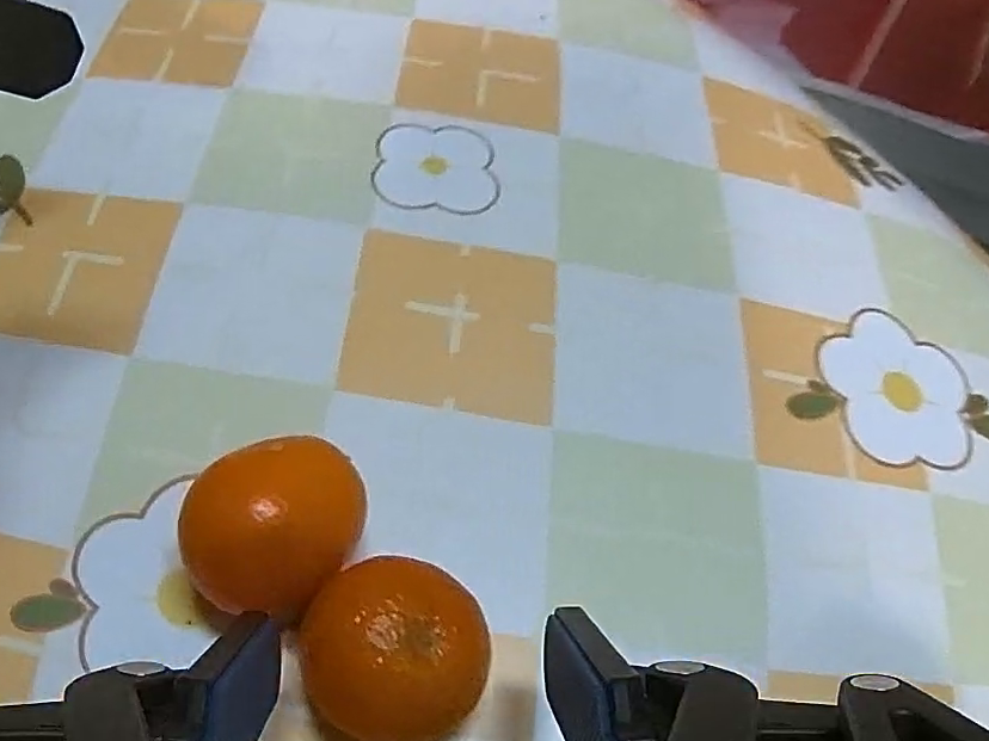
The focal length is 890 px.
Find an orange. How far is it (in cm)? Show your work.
Location: (392, 642)
Opposite edges: (299, 652), (490, 652)
Span in the image = 490 - 299 = 191 px
Actual span: about 3.7 cm
Depth = focal length * actual span / span in the image = 890 * 3.7 / 191 = 17.2 cm
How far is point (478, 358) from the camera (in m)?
0.23
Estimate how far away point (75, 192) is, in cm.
25.5
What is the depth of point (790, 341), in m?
0.24
